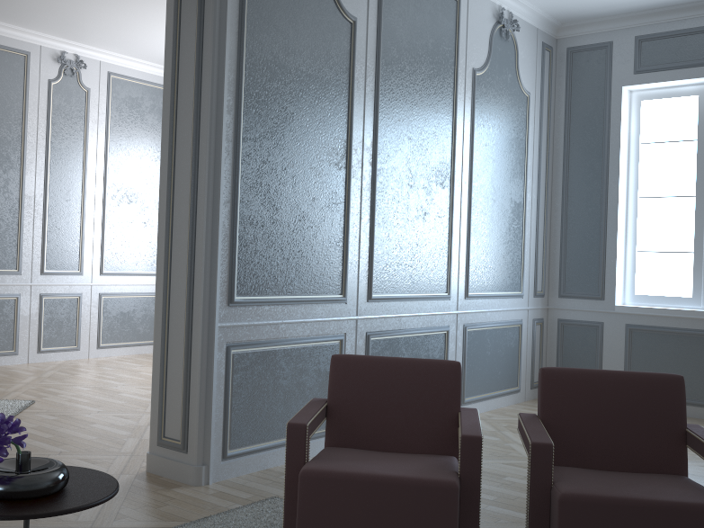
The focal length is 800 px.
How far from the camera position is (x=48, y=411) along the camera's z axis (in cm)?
465

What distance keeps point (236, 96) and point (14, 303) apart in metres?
3.97

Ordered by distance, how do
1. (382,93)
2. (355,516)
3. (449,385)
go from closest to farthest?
(355,516) → (449,385) → (382,93)

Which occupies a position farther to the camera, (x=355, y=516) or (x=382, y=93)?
(x=382, y=93)

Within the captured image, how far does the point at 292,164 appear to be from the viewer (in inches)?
144

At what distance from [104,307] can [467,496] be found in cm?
550

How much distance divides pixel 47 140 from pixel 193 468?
14.1ft

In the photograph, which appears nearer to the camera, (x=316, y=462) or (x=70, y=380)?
(x=316, y=462)

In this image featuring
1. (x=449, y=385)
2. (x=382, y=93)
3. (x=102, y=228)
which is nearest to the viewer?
(x=449, y=385)

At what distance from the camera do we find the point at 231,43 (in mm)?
3338

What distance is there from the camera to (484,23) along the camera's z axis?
5.08 meters

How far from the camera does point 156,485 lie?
3266 millimetres

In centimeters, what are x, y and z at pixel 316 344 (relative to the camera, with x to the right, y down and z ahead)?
(-17, 39, 386)

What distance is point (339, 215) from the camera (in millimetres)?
3961

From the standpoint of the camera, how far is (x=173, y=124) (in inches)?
134

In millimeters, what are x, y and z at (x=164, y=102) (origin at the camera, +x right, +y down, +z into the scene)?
(-824, -709, 3456)

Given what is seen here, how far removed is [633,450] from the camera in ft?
8.36

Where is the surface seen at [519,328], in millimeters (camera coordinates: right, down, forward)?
(1165, 451, 5617)

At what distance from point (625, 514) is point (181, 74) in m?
2.42

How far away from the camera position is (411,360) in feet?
8.93

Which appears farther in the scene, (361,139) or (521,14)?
(521,14)

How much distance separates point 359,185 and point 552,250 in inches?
94.5

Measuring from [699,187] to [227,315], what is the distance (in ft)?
12.1
